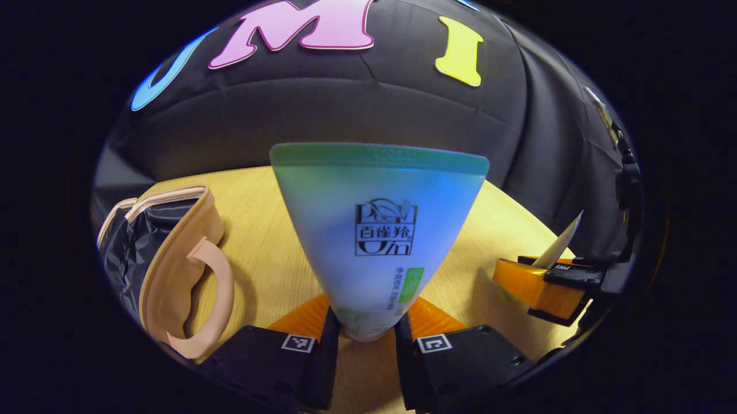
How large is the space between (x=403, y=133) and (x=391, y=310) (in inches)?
16.94

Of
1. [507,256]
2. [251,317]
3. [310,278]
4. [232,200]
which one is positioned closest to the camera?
[251,317]

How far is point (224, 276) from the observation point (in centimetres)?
10.2

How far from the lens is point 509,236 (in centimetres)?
23.7

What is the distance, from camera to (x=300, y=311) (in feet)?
0.304

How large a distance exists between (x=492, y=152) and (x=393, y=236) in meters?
0.640

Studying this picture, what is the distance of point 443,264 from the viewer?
19.0 centimetres

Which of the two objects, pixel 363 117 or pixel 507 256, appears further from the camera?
pixel 363 117

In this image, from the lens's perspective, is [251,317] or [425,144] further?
[425,144]

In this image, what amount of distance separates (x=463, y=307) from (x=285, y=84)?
0.497 meters

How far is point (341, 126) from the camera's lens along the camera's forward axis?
1.217 ft

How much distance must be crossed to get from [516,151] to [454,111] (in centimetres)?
36.1

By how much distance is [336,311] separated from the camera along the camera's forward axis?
84mm

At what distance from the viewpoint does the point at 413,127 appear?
1.306 ft

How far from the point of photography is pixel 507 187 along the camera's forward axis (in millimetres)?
591

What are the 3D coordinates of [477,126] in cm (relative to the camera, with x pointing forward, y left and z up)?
(41.3, -31.9, 27.5)

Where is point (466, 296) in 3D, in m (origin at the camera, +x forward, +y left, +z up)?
(0.151, -0.102, -0.101)

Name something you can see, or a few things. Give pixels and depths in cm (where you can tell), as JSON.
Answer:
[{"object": "open pink suitcase", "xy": [166, 259]}, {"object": "wooden table", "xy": [271, 241], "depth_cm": 20.5}, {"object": "small tube", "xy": [557, 248]}]
